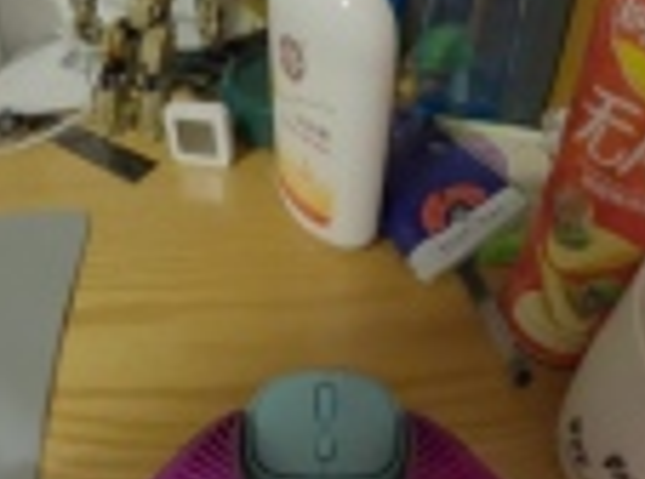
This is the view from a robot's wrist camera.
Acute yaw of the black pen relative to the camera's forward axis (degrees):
16 degrees
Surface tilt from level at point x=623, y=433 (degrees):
88 degrees
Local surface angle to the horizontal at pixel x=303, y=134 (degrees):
90 degrees
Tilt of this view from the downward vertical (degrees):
44 degrees
